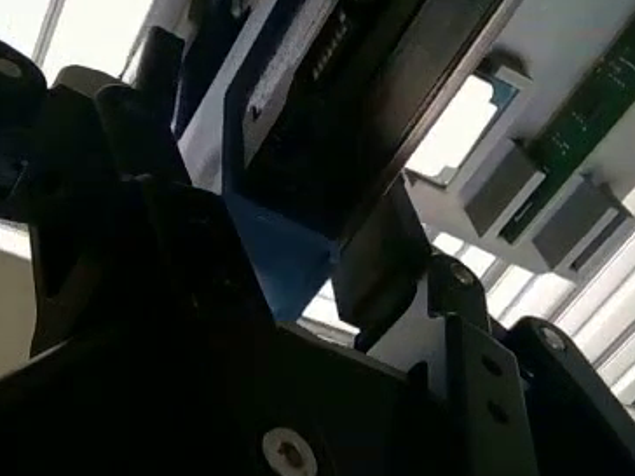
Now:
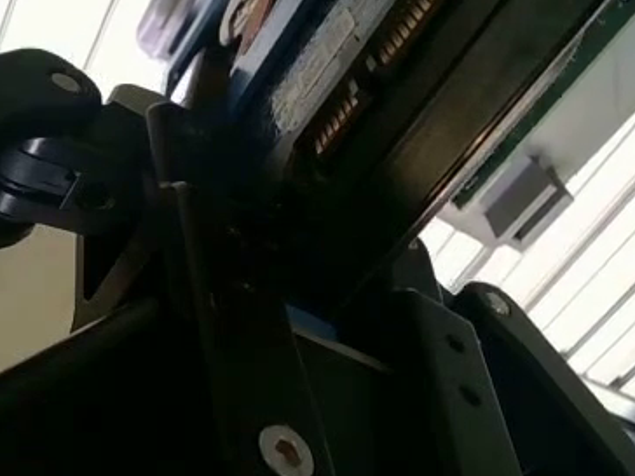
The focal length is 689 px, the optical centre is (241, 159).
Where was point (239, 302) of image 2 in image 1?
on the gripper
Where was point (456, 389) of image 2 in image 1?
on the gripper
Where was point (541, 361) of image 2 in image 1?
on the gripper
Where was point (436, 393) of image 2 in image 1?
on the gripper
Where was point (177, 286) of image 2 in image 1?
on the gripper
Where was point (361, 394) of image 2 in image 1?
on the gripper
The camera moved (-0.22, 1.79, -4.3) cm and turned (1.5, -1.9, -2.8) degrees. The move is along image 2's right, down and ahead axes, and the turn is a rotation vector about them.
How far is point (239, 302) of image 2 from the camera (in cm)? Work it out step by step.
Match in image 1: it moves with the camera, so can't triangulate
Estimated depth: about 8.0 cm
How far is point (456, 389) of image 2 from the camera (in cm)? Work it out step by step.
Match in image 1: it moves with the camera, so can't triangulate
Estimated depth: about 8.4 cm
